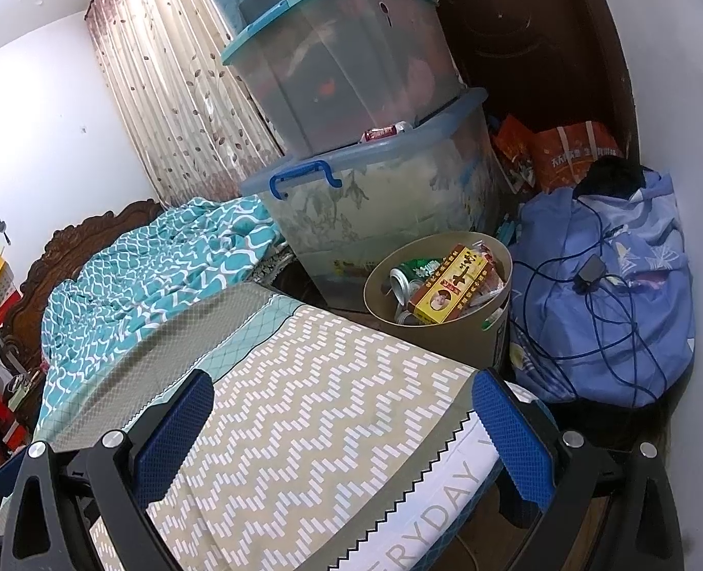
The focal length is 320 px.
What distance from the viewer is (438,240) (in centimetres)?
51.2

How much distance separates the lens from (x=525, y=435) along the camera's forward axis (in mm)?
69

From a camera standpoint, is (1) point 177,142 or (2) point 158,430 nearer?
(2) point 158,430

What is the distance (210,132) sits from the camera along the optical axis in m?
1.52

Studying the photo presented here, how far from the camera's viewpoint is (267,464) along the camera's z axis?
0.26 meters

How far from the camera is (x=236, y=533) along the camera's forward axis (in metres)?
0.20

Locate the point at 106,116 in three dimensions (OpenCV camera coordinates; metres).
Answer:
(-2.048, -1.440, 1.772)

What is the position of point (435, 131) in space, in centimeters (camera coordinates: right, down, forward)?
(12.7, -23.0, 42.4)

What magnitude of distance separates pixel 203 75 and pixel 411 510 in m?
1.89

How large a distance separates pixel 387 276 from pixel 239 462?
35.6 cm

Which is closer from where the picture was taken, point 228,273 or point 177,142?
point 228,273

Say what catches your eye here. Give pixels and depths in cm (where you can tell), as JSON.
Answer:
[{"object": "small red can", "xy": [384, 134], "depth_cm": 45.8}, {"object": "dark door", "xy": [538, 40]}]

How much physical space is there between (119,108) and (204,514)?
2.95 m

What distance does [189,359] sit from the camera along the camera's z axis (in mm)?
481

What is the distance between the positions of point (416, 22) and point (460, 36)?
2.081 feet

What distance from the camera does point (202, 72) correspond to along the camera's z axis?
50.11 inches

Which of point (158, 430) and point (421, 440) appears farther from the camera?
point (421, 440)

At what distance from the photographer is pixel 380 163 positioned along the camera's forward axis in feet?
1.55
